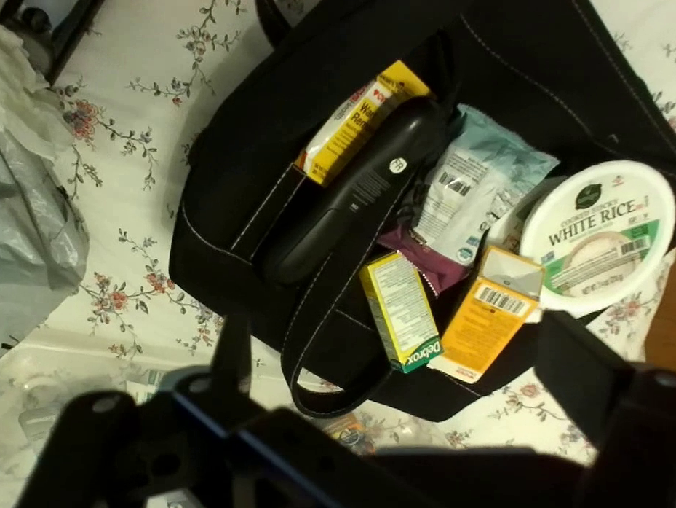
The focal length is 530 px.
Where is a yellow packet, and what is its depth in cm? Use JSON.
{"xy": [362, 127], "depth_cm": 41.1}
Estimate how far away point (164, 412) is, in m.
0.113
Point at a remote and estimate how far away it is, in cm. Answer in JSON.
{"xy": [354, 194], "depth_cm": 40.9}
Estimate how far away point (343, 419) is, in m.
0.608
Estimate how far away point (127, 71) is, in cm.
47.5
